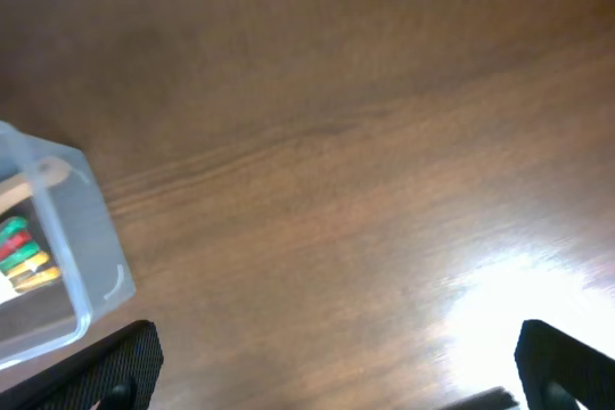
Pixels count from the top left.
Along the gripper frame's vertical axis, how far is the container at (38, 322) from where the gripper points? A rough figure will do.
down by 20 centimeters

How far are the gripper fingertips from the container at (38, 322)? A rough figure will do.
44 centimeters

